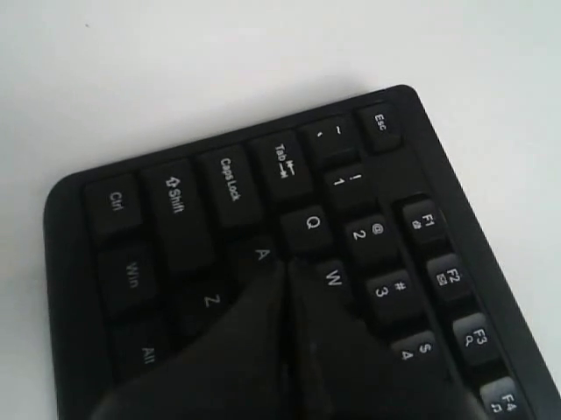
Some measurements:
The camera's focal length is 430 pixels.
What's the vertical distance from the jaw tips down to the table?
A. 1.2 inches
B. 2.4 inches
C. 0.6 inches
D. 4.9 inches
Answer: A
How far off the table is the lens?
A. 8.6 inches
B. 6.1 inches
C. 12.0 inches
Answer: B
